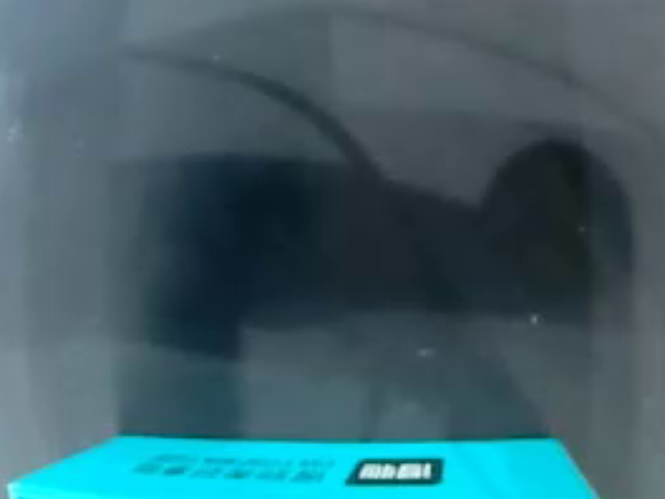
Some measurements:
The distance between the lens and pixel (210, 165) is 0.43 metres.
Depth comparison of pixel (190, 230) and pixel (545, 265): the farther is pixel (190, 230).
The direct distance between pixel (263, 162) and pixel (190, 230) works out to 0.08 metres.
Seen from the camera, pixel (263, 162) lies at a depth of 0.41 metres.
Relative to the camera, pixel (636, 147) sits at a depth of 0.35 metres.
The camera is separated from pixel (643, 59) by 0.35 metres.
